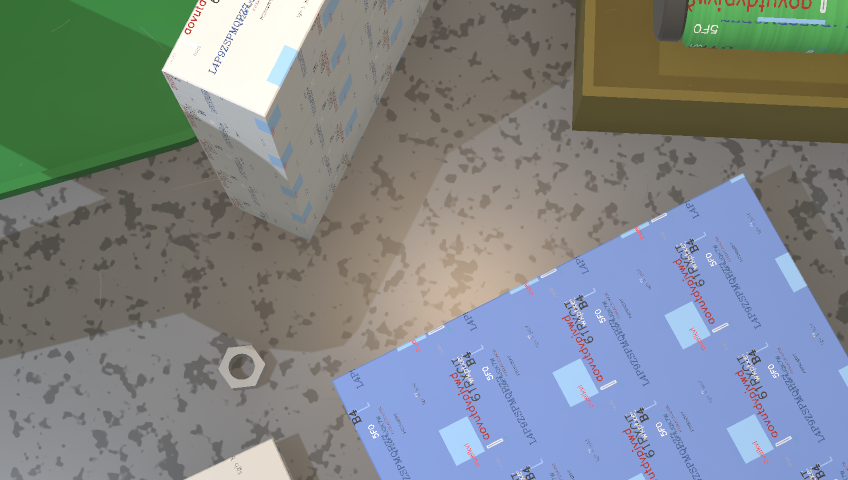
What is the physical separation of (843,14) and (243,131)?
400 mm

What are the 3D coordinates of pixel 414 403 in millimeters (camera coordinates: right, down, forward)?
(-6, 97, 937)

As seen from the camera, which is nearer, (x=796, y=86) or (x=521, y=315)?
(x=521, y=315)

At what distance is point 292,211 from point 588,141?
8.24 inches

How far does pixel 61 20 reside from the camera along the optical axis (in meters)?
1.044

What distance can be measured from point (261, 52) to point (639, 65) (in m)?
0.359

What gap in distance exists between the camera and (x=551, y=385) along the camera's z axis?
93.9cm

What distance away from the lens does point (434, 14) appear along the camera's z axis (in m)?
1.047

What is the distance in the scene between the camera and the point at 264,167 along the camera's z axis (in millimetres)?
857

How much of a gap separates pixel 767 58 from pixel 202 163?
0.376m

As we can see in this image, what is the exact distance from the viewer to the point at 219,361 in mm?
998

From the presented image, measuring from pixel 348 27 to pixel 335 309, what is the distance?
230 mm

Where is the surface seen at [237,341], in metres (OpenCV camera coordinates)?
(-0.118, 0.064, 1.001)

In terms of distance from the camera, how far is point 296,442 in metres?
0.987

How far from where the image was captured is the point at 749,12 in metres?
0.973

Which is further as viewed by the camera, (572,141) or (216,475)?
(572,141)

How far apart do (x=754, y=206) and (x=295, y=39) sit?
0.344 metres

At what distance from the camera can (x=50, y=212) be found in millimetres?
1020

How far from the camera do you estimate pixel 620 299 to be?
0.950 metres

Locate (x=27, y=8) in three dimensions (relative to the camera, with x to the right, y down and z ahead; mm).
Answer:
(-263, -154, 1046)

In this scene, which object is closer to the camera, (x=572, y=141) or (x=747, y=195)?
(x=747, y=195)
